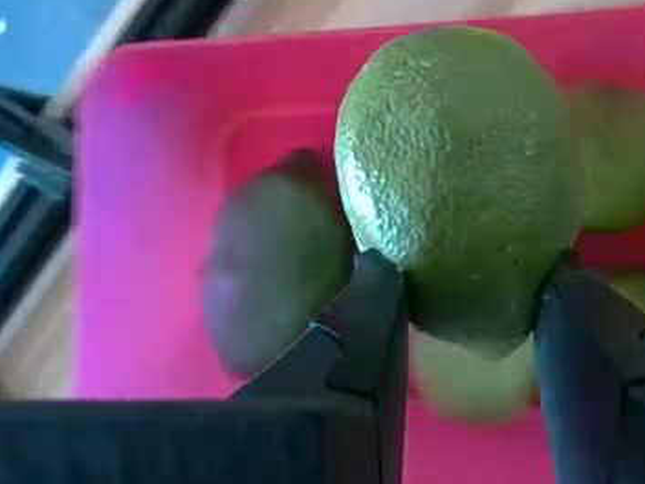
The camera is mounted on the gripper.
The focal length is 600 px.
In reality, the green fruit at 455,143 is 3.9cm wide.
The physical length of the green fruit at 455,143 comes to roughly 5.7cm.
The z-distance from the camera to the green fruit at 455,143 is 9.3cm.
